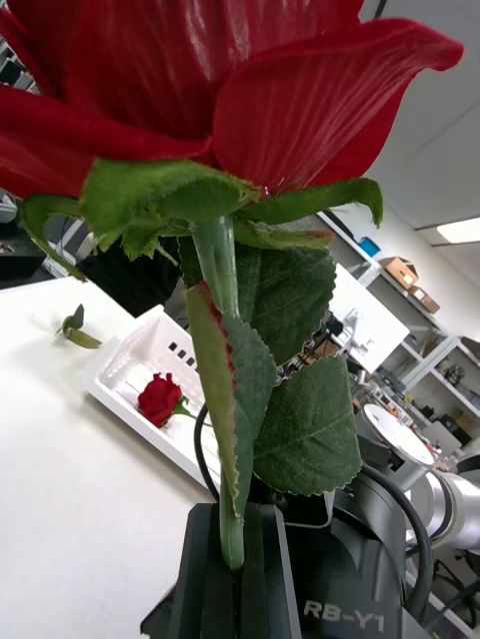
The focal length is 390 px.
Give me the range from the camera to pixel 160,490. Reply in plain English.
It's about 576 mm away.

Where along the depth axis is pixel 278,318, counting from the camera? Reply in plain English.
Approximately 102 mm.

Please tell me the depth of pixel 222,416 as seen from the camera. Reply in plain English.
It's roughly 81 mm from the lens.

